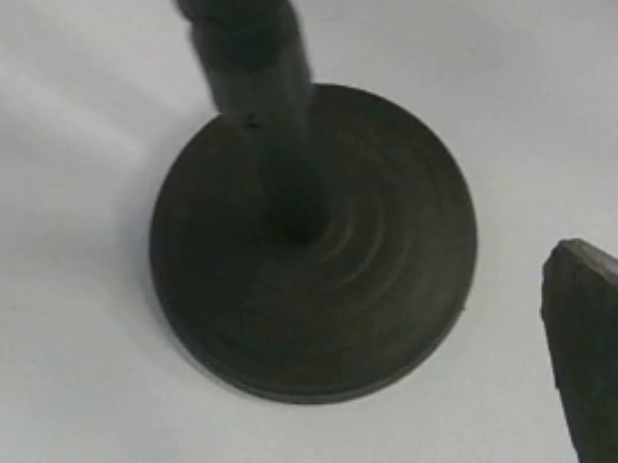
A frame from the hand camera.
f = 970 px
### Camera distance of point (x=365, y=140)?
Around 33 cm.

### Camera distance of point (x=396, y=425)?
Around 31 cm.

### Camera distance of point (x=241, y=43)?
Around 19 cm.

